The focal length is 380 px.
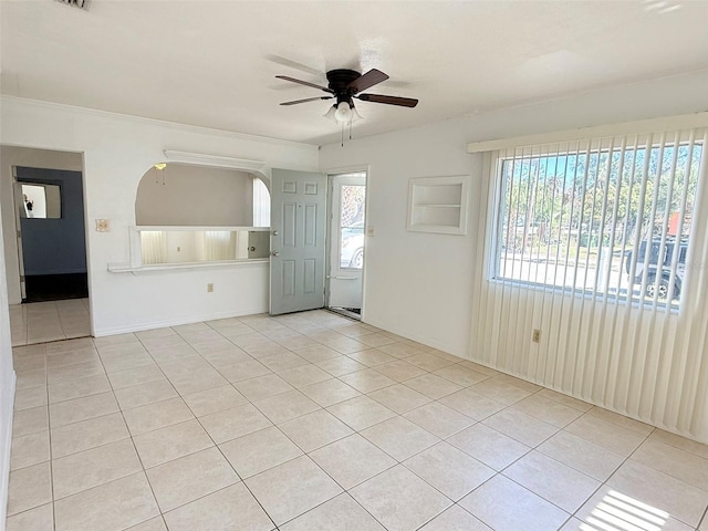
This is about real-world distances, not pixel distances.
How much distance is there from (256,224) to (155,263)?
2.74 m

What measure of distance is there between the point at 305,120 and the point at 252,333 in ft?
8.20

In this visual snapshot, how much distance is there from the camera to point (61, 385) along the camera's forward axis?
120 inches

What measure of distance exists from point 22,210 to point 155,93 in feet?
19.8

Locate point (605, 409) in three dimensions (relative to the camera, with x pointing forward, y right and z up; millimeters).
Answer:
(2914, 1935, -1110)

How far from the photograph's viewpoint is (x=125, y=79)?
9.57ft

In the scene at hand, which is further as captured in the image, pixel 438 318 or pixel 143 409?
pixel 438 318

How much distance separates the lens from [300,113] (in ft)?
12.2

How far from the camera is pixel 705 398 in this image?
8.15ft

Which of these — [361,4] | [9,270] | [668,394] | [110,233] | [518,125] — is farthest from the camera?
[9,270]

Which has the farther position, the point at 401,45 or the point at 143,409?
the point at 143,409

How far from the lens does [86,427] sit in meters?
2.48

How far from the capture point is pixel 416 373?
138 inches

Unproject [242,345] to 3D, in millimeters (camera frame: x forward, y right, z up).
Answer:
(4086, -1198, -864)

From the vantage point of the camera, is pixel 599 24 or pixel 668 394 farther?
pixel 668 394

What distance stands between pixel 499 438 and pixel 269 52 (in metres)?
2.88

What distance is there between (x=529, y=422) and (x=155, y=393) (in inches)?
111

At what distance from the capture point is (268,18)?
1.95m

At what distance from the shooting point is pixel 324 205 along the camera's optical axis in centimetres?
557

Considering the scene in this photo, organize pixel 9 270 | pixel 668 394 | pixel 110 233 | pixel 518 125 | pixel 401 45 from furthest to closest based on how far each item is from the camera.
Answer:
1. pixel 9 270
2. pixel 110 233
3. pixel 518 125
4. pixel 668 394
5. pixel 401 45

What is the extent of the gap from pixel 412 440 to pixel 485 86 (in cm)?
261

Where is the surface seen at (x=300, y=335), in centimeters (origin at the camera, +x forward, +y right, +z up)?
(448, -63, -83)

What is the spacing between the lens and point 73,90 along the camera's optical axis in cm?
323
